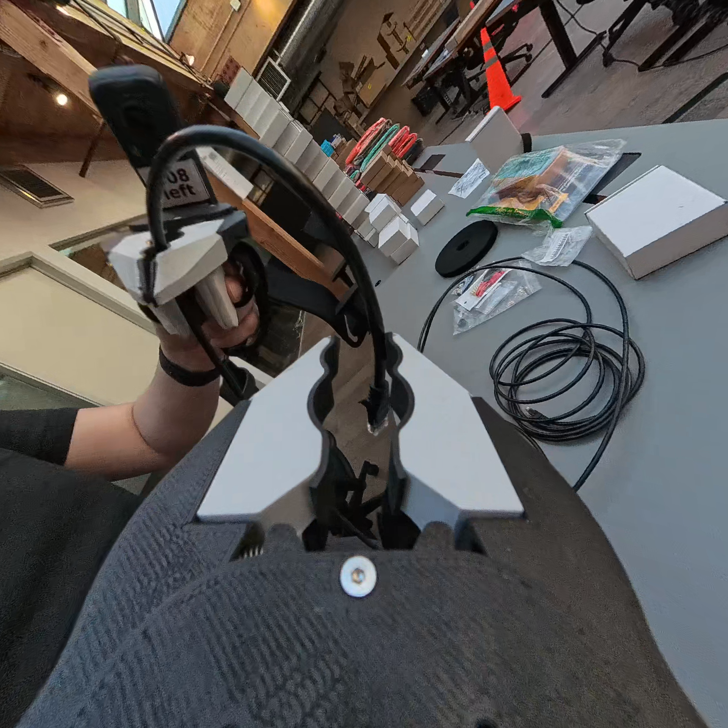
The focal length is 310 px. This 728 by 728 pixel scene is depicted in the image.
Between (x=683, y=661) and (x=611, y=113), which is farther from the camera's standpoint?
(x=611, y=113)

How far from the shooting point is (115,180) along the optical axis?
374.0 cm

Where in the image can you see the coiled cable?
(563,378)

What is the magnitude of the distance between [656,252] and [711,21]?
2.560m

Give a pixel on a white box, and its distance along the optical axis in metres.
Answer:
(658, 218), 0.425 metres

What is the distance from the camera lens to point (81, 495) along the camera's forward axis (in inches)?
12.10

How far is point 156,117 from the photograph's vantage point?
20.1 centimetres

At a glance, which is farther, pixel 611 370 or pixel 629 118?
pixel 629 118

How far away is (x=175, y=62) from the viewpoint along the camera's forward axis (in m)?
4.274

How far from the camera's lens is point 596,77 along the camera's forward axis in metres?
2.310

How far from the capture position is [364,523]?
1423 millimetres

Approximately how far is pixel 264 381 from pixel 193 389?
3005mm

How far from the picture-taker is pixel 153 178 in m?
0.124

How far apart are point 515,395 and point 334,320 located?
131.2 centimetres

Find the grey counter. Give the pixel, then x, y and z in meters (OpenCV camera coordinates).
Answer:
(670,453), at (0.327, 0.095, 0.326)

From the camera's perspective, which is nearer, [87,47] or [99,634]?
[99,634]

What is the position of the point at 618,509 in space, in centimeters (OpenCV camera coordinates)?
(27.6, 15.8, 33.2)

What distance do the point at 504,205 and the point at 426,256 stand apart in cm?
33.3

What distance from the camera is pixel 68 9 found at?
2.410 m

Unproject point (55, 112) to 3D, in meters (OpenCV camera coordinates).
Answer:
(-3.170, -2.586, 3.135)
